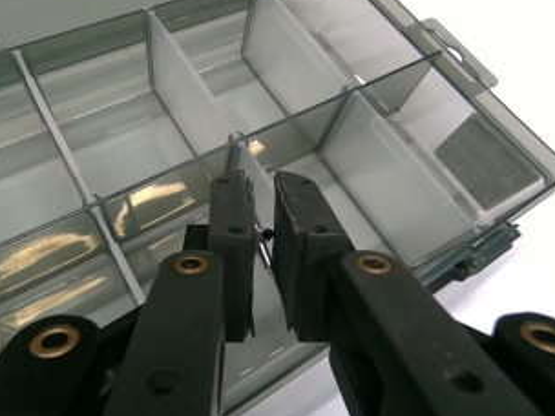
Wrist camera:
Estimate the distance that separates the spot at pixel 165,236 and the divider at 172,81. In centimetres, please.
~6.0 centimetres

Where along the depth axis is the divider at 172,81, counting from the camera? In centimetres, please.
~14.9 centimetres

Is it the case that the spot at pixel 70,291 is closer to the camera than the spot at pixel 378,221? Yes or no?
yes

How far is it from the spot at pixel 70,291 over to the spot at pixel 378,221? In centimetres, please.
~11.9 centimetres

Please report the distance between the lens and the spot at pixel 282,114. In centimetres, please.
~18.3 centimetres

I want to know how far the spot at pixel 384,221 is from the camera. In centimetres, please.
~16.1 centimetres

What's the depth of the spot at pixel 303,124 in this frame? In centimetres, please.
~14.3 centimetres

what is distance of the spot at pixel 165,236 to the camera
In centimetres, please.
~14.5 centimetres

